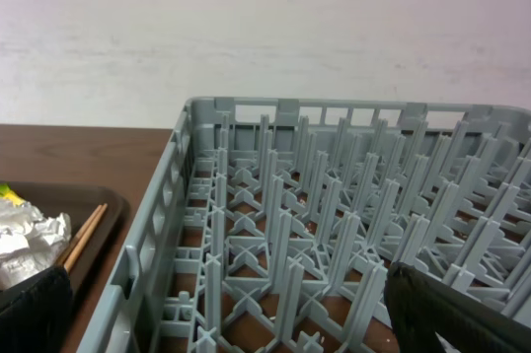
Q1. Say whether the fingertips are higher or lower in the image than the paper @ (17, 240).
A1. Lower

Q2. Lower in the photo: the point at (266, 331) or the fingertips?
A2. The point at (266, 331)

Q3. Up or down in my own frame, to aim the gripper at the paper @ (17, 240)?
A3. Down

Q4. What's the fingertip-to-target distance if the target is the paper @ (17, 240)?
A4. About 10.4 in

